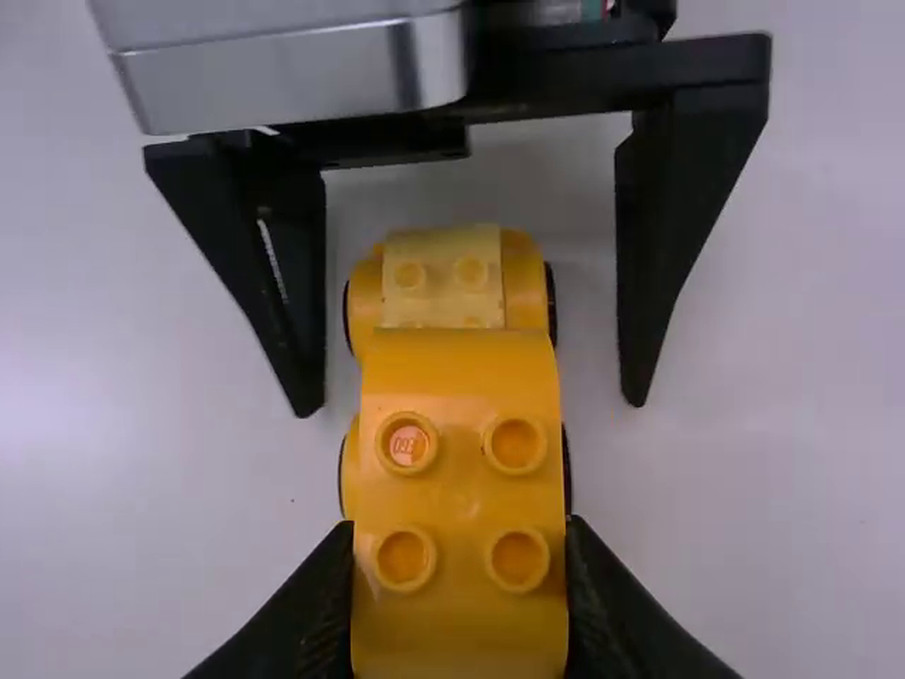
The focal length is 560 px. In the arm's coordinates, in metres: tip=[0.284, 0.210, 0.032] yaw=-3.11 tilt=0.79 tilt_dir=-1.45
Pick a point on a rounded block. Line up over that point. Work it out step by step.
Rounded block: at (460, 480)
Where the gripper would land: (458, 549)
Gap right in the image: about 0.001 m
Gap up in the image: about 0.010 m
Image right, in the arm's axes = (cos(yaw), sin(yaw)) = (cos(-3.11), sin(-3.11)) = (-1.000, -0.032)
Image up, in the arm's axes = (-sin(yaw), cos(yaw)) = (0.032, -1.000)
Move = gap right * image right + gap up * image up = 0.001 * (-1.000, -0.032) + 0.010 * (0.032, -1.000) = (-0.001, -0.010) m
Goal = tip + move = (0.284, 0.210) + (-0.001, -0.010) = (0.283, 0.200) m
Length of the move = sqrt((-0.001)^2 + (-0.010)^2) = 0.010 m
Lined up before moving (within 0.02 m)? 0.010 < 0.02, so yes
